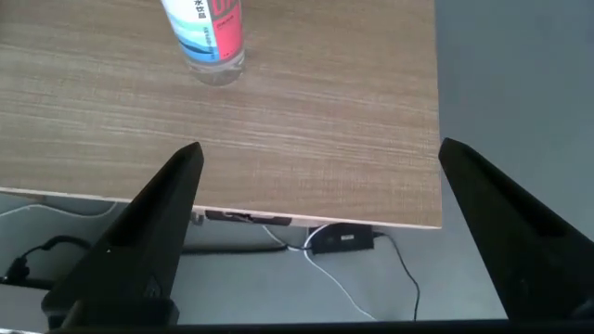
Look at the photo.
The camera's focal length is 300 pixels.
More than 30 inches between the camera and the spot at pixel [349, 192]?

No

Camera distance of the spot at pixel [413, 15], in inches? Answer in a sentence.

The camera is separated from the spot at pixel [413, 15] by 14.7 inches.

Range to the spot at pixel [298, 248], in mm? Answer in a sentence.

The spot at pixel [298, 248] sits 1012 millimetres from the camera.

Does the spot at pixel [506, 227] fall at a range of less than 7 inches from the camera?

Yes

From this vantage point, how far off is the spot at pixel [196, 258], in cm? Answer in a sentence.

In camera coordinates, the spot at pixel [196, 258] has a depth of 97.4 centimetres.

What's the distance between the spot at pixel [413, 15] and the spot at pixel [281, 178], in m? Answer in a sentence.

As the crow flies, the spot at pixel [413, 15] to the spot at pixel [281, 178] is 0.264 metres.

